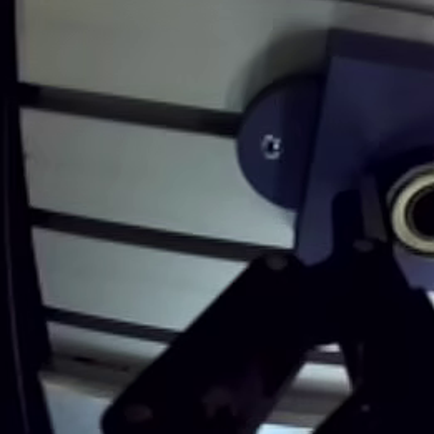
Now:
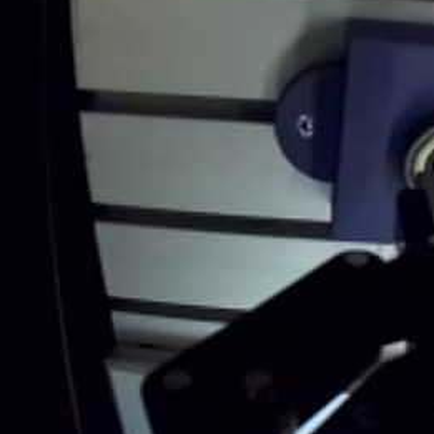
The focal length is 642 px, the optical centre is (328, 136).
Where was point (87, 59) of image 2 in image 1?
[31, 49]
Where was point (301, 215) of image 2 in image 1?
[260, 240]
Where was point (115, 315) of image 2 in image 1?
[51, 325]
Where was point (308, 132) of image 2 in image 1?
[274, 154]
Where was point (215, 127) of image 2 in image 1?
[169, 136]
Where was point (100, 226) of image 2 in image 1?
[37, 233]
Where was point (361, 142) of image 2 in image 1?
[334, 171]
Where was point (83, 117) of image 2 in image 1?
[24, 113]
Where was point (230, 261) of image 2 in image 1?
[178, 282]
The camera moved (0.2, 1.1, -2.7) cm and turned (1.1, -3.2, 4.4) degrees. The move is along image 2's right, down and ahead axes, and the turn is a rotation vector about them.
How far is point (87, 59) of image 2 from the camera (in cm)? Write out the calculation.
Match in image 1: (31, 49)
Lens distortion: too large to triangulate
Estimated depth ≈ 22.2 cm
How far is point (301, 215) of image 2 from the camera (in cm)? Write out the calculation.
Match in image 1: (260, 240)
Lens distortion: small
With the camera's turn undone = (260, 240) rotated by (-1.1, 3.2, -4.4) degrees = (305, 256)
Disparity in y = 256 − 215 = 41 px
Pixels from centre = 256 − 136 = 120 px
Depth = (focal length × move down − pixels from centre × move ahead) ÷ disparity = (642 × 1.1 − 120 × (-2.7)) ÷ 41 = (706.2 − (-324)) ÷ 41 = 1030.2 ÷ 41 = 25.1 cm
